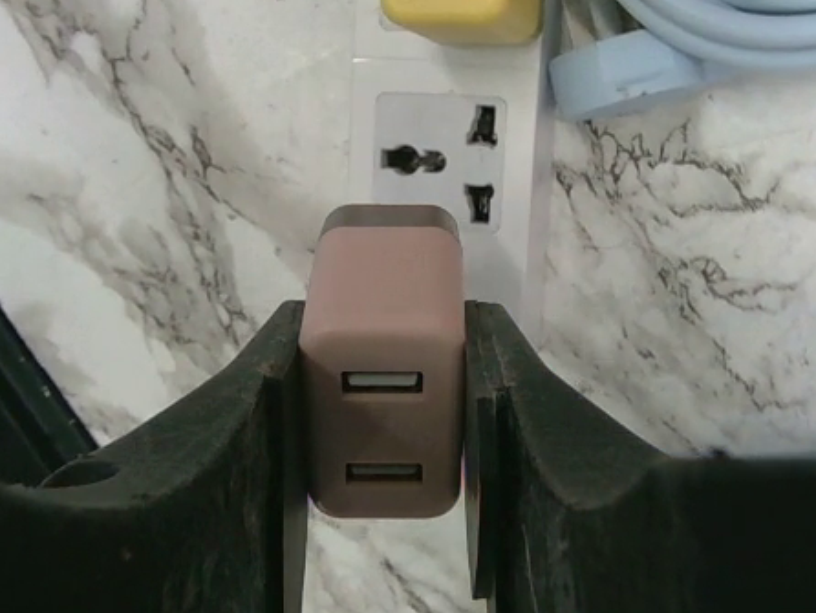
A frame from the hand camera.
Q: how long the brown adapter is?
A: I'd put the brown adapter at 5.2 cm.
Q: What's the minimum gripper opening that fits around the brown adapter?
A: Just about 2.4 cm.
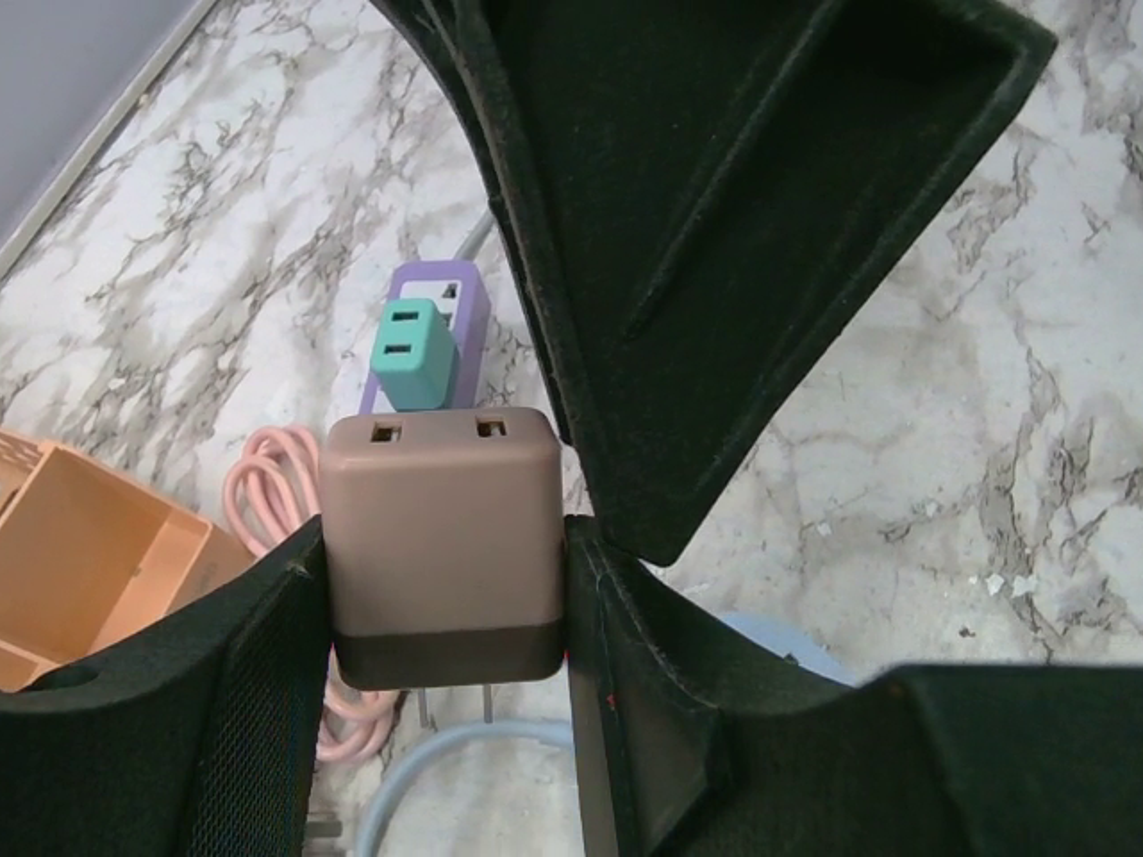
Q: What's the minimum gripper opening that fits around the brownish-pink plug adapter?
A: Just about 3.9 cm.
